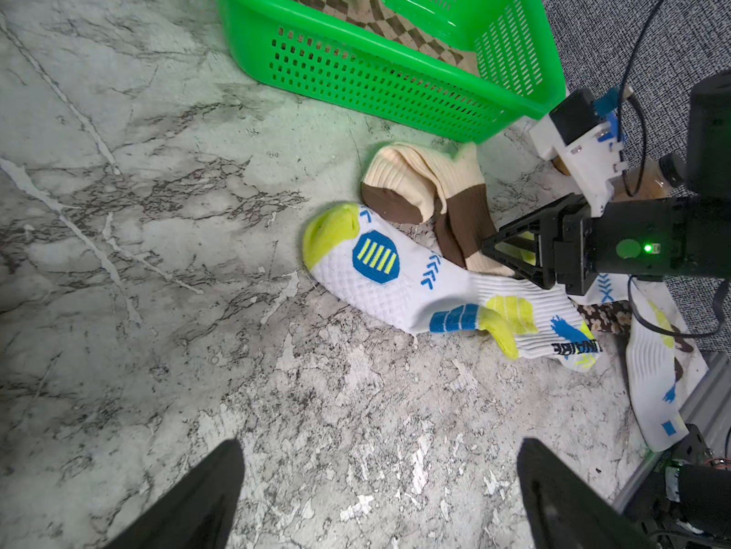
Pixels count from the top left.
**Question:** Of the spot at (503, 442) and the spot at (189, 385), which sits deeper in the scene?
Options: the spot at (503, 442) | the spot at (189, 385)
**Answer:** the spot at (503, 442)

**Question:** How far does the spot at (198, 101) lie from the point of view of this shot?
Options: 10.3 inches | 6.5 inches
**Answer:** 10.3 inches

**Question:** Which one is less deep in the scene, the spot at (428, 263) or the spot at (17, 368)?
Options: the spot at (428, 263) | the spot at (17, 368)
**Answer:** the spot at (17, 368)

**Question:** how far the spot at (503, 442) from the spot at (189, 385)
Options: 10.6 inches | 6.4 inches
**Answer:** 10.6 inches

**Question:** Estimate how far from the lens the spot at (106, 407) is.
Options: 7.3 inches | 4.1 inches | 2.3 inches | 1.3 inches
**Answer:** 7.3 inches

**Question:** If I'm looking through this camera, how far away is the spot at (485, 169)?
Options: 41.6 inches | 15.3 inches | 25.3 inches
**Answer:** 15.3 inches

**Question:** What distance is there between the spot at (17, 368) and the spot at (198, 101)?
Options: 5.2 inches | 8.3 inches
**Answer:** 8.3 inches

